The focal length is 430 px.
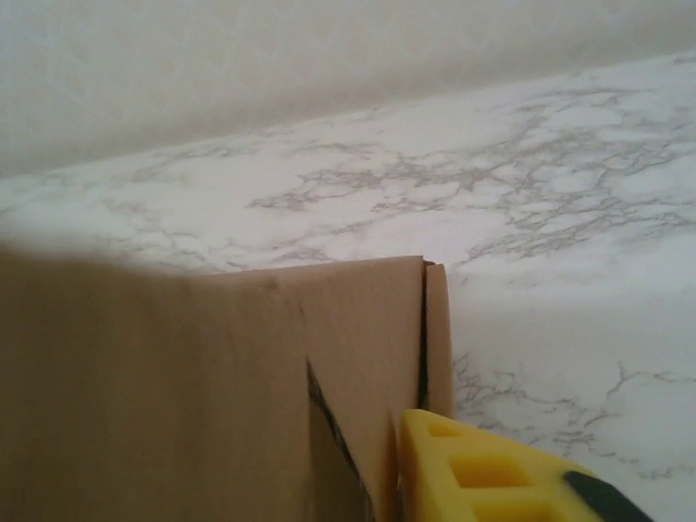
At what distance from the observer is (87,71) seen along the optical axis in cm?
51.1

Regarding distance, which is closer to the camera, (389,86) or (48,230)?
(48,230)

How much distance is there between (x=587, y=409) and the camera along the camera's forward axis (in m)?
0.173

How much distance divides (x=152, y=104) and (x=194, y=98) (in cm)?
5.7

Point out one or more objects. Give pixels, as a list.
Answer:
- end wall [197, 371]

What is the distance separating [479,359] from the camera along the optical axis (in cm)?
20.2

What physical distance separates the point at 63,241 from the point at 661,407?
465 mm

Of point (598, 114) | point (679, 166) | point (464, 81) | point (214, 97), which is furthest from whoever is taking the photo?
point (214, 97)

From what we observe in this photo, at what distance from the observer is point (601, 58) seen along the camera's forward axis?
17.35 inches

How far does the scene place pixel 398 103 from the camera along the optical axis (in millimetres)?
468

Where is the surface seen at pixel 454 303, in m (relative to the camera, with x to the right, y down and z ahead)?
(0.058, 0.021, 0.232)

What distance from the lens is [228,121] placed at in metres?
0.537

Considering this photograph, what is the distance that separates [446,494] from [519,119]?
1.245ft

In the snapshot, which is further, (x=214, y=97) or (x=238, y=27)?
(x=214, y=97)

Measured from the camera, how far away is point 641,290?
210mm

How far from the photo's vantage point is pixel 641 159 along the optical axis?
290mm

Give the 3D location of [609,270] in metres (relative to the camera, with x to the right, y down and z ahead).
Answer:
(0.138, 0.003, 0.224)

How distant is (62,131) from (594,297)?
653 mm
